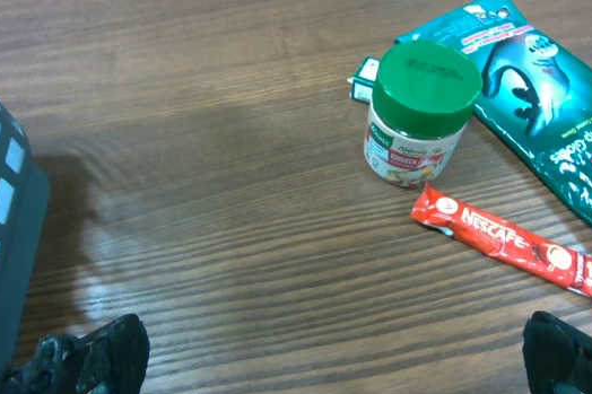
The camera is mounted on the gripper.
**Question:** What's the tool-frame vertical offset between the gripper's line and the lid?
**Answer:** That's 3.9 centimeters up, gripper frame.

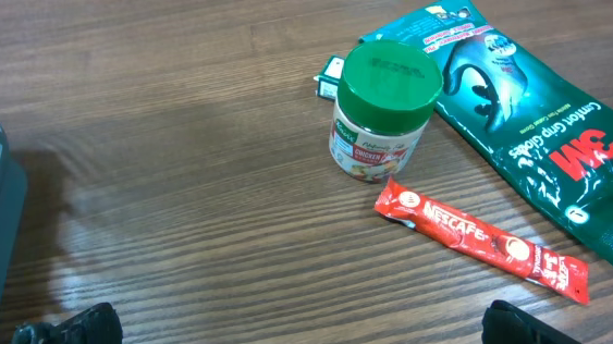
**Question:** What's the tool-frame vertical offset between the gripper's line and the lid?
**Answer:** That's 3.9 centimeters up, gripper frame.

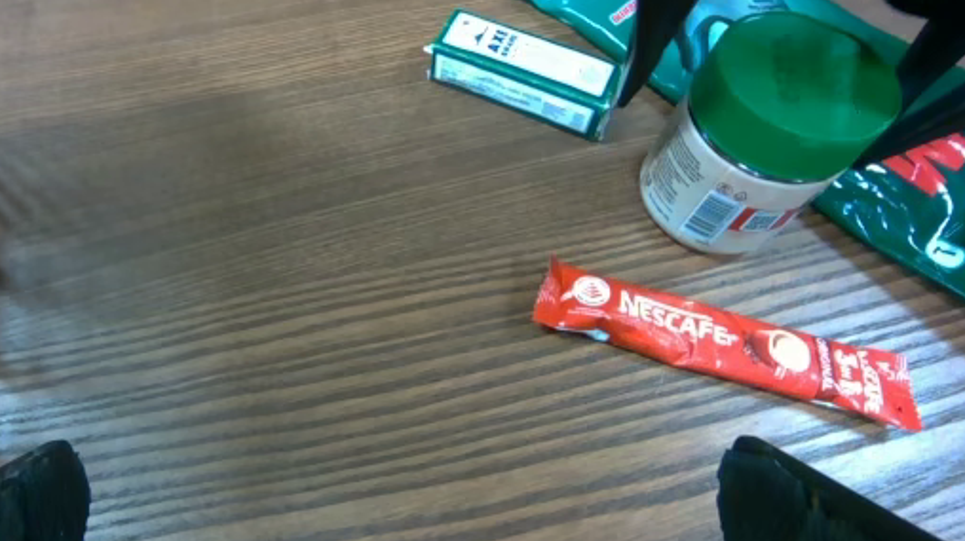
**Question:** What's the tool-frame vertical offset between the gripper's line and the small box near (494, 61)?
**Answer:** That's 2.5 centimeters up, gripper frame.

